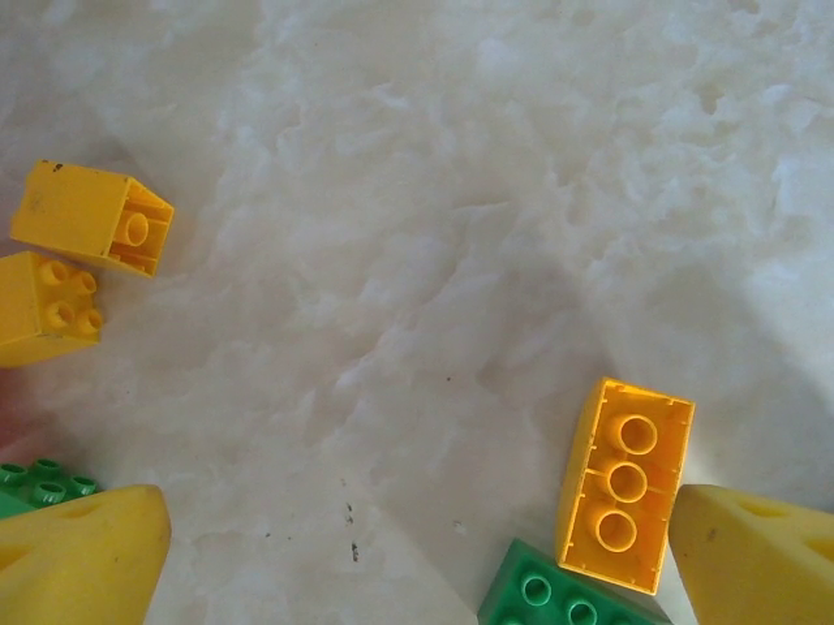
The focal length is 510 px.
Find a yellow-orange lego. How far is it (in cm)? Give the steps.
Position in the image: (632, 430)
Endpoints: (601, 578), (641, 388)
Size in pixels = sqrt((641 - 601)**2 + (578 - 388)**2) = 194 px
Real size ~ 6.3 cm
Distance from the camera = focal length * real size / size in pixels = 510 * 6.3 / 194 = 16.6 cm
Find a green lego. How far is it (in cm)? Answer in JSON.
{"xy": [531, 591], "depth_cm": 16.6}
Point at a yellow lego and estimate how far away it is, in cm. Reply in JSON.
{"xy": [91, 215], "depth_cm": 18.3}
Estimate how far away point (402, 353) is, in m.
0.20
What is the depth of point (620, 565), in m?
0.17
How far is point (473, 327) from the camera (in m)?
0.20
